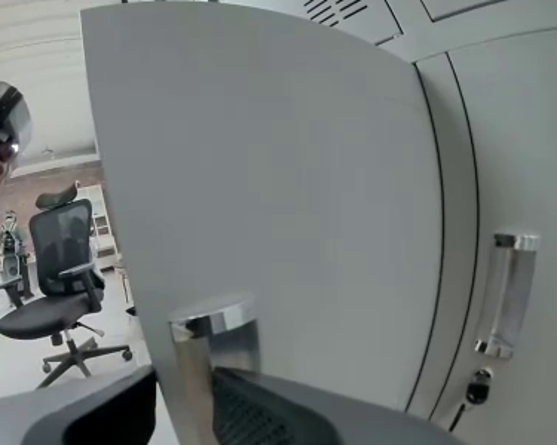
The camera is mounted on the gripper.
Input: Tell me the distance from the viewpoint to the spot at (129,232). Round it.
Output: 9 cm
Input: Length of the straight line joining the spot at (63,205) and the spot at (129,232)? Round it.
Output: 153 cm
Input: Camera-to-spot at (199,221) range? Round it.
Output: 10 cm
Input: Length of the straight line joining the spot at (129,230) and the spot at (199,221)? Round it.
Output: 3 cm
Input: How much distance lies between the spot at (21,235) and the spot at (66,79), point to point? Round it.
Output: 270 cm
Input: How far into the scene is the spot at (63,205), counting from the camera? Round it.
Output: 98 cm
